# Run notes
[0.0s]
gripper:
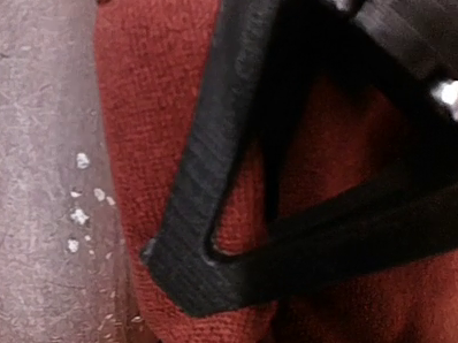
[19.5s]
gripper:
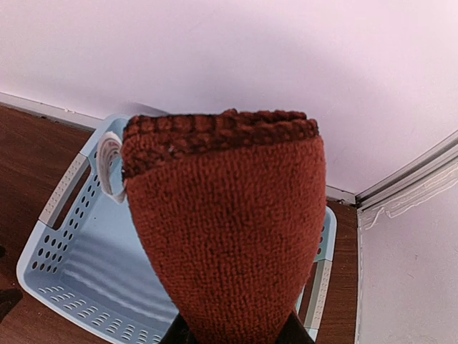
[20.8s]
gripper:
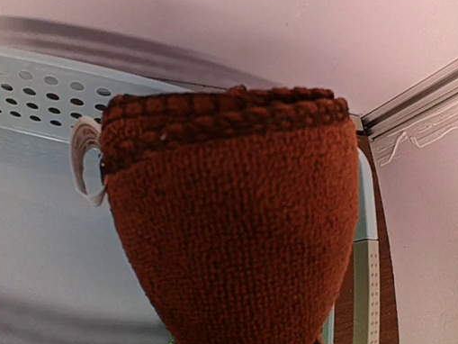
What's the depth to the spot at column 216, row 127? 5.5 centimetres
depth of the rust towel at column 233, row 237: 5.6 centimetres
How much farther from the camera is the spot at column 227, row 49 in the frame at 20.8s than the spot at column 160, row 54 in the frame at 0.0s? 16.6 centimetres
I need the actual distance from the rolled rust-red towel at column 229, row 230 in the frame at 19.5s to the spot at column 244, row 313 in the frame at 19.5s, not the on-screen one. 2.5 centimetres
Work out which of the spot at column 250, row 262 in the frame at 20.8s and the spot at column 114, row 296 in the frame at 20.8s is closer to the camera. the spot at column 250, row 262 in the frame at 20.8s
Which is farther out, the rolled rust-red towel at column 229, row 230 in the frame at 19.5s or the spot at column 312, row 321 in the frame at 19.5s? the spot at column 312, row 321 in the frame at 19.5s
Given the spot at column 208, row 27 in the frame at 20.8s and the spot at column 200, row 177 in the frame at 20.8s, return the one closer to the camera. the spot at column 200, row 177 in the frame at 20.8s
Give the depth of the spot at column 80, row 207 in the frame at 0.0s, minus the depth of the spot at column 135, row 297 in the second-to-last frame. -14.2 centimetres
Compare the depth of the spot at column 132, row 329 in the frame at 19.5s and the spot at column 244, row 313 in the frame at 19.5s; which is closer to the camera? the spot at column 244, row 313 in the frame at 19.5s
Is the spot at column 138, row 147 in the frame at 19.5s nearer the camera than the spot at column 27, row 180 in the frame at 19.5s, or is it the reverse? the spot at column 138, row 147 in the frame at 19.5s
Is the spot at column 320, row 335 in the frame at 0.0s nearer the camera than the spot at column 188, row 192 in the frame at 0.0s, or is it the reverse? the spot at column 188, row 192 in the frame at 0.0s
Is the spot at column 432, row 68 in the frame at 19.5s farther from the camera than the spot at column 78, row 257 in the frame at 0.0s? yep
